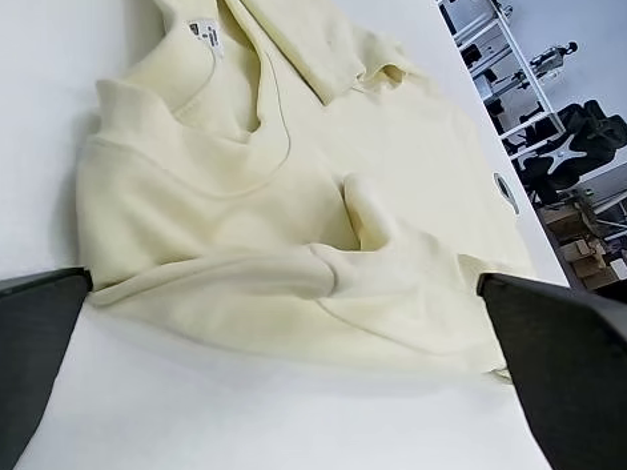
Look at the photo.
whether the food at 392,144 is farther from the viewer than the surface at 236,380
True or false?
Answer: I can't tell, because I don't see any food.
